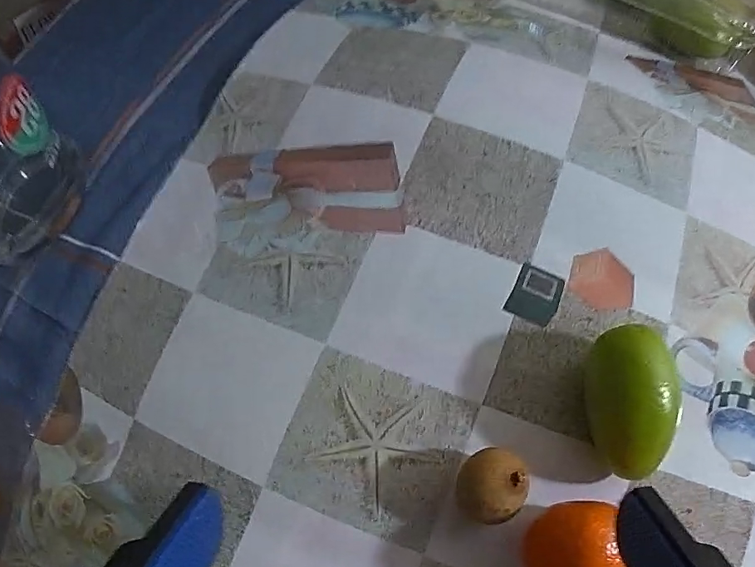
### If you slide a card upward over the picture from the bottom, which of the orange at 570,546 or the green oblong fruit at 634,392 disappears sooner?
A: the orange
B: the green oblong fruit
A

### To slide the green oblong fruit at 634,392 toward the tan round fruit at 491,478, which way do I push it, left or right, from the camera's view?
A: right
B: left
B

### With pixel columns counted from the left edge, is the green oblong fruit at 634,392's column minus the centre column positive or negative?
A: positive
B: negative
A

